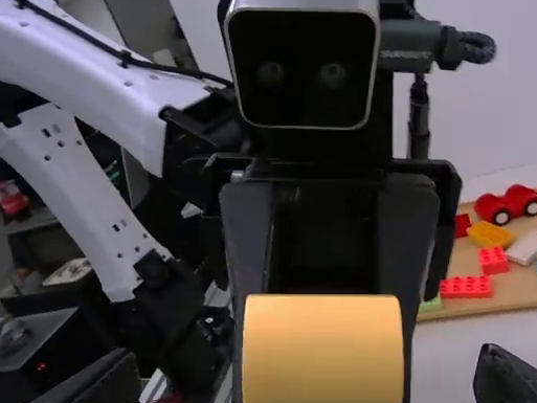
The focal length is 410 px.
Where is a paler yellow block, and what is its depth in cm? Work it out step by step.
Location: (323, 365)
Edges: (242, 379), (403, 379)
Span in pixels = 403 − 242 = 161 px
Physical span ≈ 3.0 cm
Depth = focal length × physical span ÷ span in pixels = 410 × 3.0 ÷ 161 = 7.6 cm
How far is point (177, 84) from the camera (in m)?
0.28
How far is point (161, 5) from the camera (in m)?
1.64
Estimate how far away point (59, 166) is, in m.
0.37
